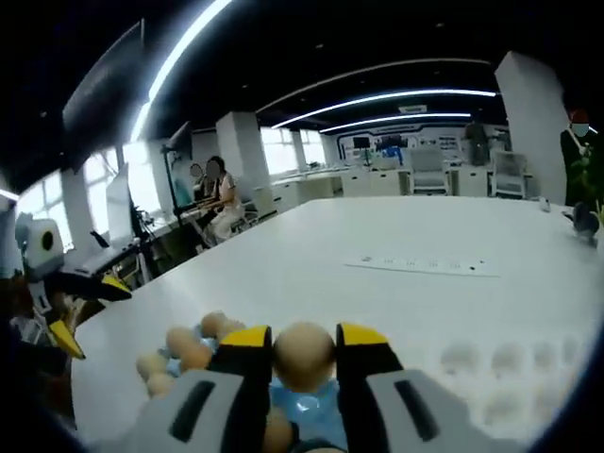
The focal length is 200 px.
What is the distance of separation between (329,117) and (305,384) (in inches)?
258.07

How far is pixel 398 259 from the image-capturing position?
13.23 inches

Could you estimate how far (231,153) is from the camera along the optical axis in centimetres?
382.5

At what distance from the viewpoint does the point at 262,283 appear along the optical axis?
35.3 cm

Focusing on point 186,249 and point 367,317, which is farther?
point 186,249

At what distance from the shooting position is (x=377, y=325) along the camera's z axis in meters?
0.207

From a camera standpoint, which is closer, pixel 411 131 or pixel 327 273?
pixel 327 273

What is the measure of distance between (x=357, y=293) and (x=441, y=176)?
7.410 ft

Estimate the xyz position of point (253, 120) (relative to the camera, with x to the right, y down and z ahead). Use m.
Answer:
(-1.185, -2.619, 3.939)

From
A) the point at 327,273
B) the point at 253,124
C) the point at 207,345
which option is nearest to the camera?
the point at 207,345

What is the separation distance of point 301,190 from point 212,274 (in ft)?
9.166

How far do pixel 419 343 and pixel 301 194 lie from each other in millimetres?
3036

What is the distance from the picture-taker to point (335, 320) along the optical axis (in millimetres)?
233

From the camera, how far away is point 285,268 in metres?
0.393

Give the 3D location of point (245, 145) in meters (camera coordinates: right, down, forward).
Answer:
(-1.267, -1.890, 3.843)

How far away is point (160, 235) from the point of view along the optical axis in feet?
5.174

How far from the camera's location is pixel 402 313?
21.2 cm

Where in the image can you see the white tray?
[510, 373]

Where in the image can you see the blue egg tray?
(307, 416)
